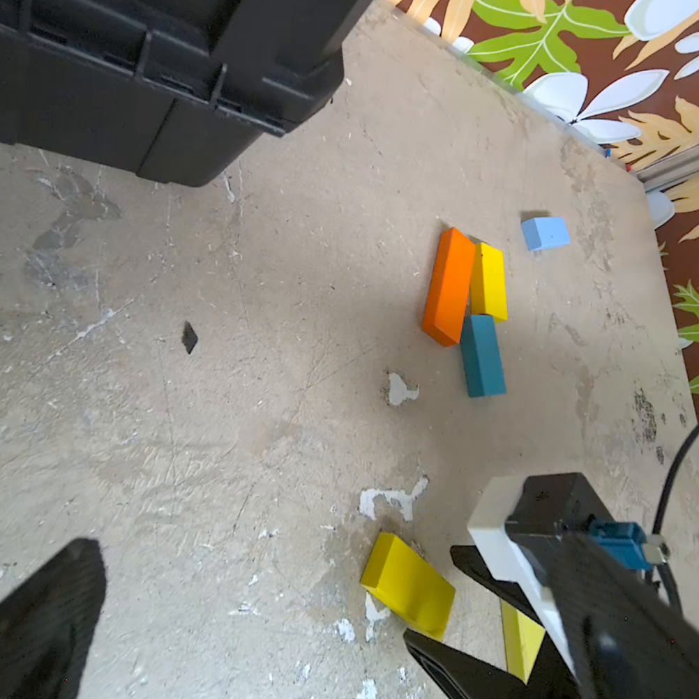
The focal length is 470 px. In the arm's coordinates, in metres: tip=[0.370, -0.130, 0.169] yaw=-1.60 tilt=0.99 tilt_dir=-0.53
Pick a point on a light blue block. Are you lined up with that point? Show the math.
Light blue block: at (547, 231)
Spot straight below the gripper: (135, 521)
Gap right in the image ≈ 0.357 m
Gap up in the image ≈ 0.239 m
Image right, in the arm's axes = (cos(yaw), sin(yaw)) = (cos(-1.60), sin(-1.60)) = (-0.029, -1.000)
Image up, in the arm's axes = (-sin(yaw), cos(yaw)) = (1.000, -0.029)
Move = gap right × image right + gap up × image up = 0.357 × (-0.029, -1.000) + 0.239 × (1.000, -0.029) = (0.229, -0.364) m
Target = tip + move = (0.370, -0.130) + (0.229, -0.364) = (0.599, -0.494) m
Distance to move = √(0.229² + (-0.364)²) = 0.430 m
Lined up (within 0.02 m)? 0.430 ≥ 0.02, so no
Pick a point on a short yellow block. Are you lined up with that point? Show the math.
Short yellow block: at (403, 580)
Spot straight below the gripper: (135, 521)
Gap right in the image ≈ 0.150 m
Gap up in the image ≈ -0.035 m
Image right, in the arm's axes = (cos(yaw), sin(yaw)) = (cos(-1.60), sin(-1.60)) = (-0.029, -1.000)
Image up, in the arm's axes = (-sin(yaw), cos(yaw)) = (1.000, -0.029)
Move = gap right × image right + gap up × image up = 0.150 × (-0.029, -1.000) + (-0.035) × (1.000, -0.029) = (-0.039, -0.149) m
Target = tip + move = (0.370, -0.130) + (-0.039, -0.149) = (0.331, -0.279) m
Distance to move = √((-0.039)² + (-0.149)²) = 0.154 m
Lined up (within 0.02 m)? 0.154 ≥ 0.02, so no
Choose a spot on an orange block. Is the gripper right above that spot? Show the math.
Orange block: at (449, 290)
Spot straight below the gripper: (135, 521)
Gap right in the image ≈ 0.206 m
Gap up in the image ≈ 0.146 m
Image right, in the arm's axes = (cos(yaw), sin(yaw)) = (cos(-1.60), sin(-1.60)) = (-0.029, -1.000)
Image up, in the arm's axes = (-sin(yaw), cos(yaw)) = (1.000, -0.029)
Move = gap right × image right + gap up × image up = 0.206 × (-0.029, -1.000) + 0.146 × (1.000, -0.029) = (0.140, -0.210) m
Target = tip + move = (0.370, -0.130) + (0.140, -0.210) = (0.510, -0.340) m
Distance to move = √(0.140² + (-0.210)²) = 0.252 m
Lined up (within 0.02 m)? 0.252 ≥ 0.02, so no
